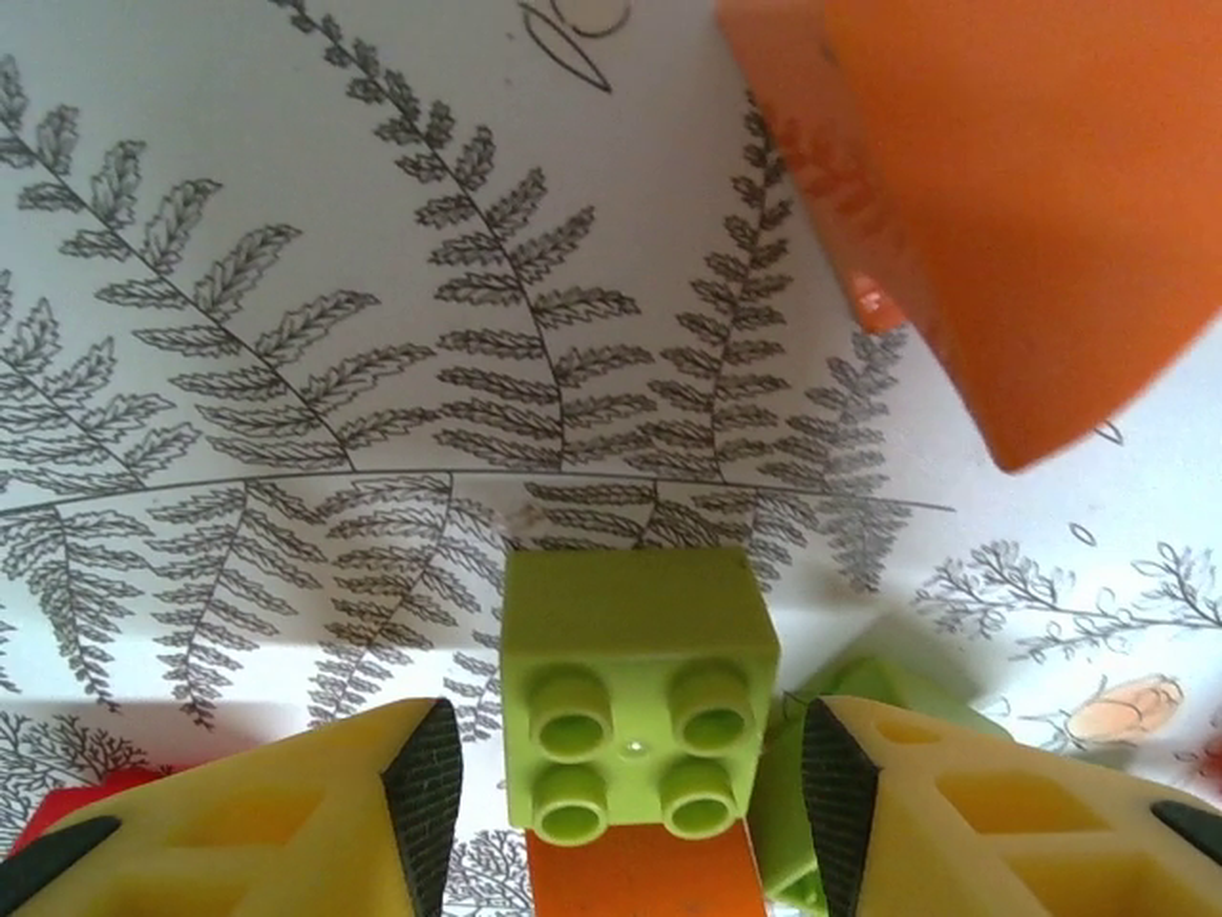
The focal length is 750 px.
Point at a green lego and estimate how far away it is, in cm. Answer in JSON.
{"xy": [638, 654], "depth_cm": 8.2}
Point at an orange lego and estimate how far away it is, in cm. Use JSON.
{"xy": [638, 870], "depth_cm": 10.4}
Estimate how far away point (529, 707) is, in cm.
8.3
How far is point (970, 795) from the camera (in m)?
0.069
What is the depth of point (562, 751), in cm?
8.2
